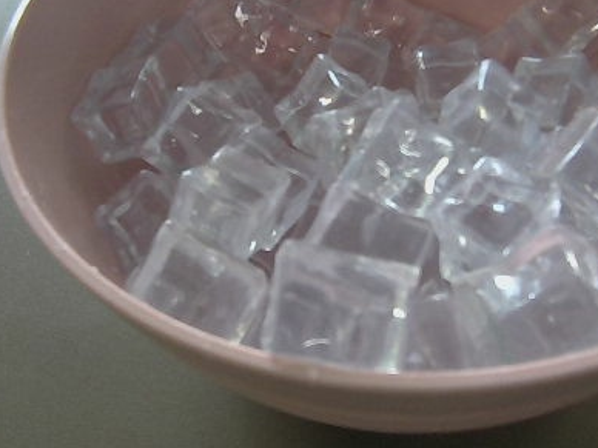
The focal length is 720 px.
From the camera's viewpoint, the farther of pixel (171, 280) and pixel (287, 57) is pixel (287, 57).
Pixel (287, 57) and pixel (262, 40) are 1.0 centimetres apart.
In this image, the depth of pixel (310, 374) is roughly 11.9 centimetres.
